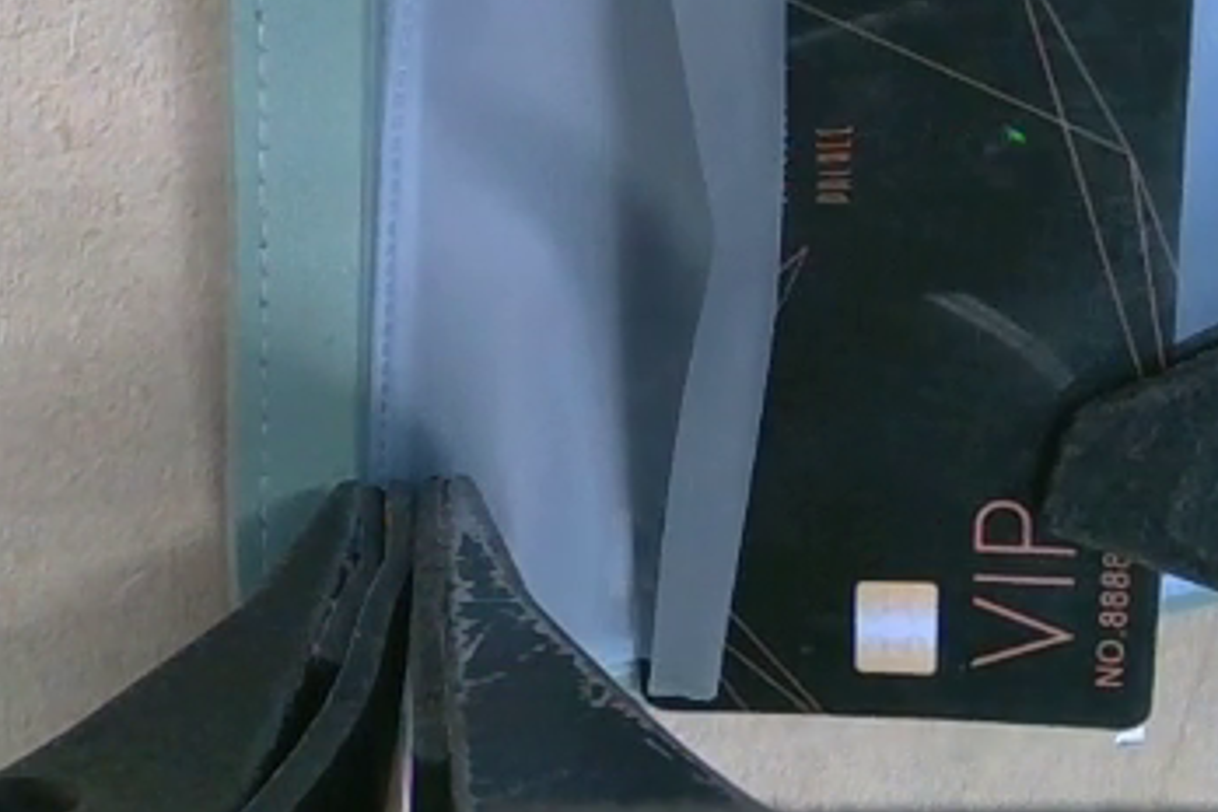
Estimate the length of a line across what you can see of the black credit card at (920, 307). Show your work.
Real size ≈ 3.8 cm
Endpoints: (777, 299), (1169, 322)
Size in the image = √((1169 − 777)² + (322 − 299)²) = 393 px
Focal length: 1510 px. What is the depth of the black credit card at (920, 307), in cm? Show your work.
Distance from the camera = focal length × real size / size in the image = 1510 × 3.8 / 393 = 14.6 cm
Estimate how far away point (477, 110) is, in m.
0.146
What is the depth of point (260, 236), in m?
0.144
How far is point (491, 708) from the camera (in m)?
0.087
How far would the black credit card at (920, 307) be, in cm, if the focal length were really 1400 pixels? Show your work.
Distance from the camera = focal length × real size / size in the image = 1400 × 3.8 / 393 = 13.5 cm
